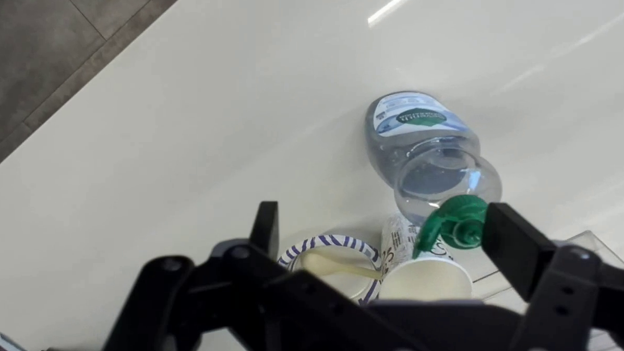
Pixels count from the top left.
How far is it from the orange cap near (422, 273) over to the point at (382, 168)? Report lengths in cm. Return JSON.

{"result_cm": null}

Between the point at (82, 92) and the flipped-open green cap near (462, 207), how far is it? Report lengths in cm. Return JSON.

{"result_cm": 39.1}

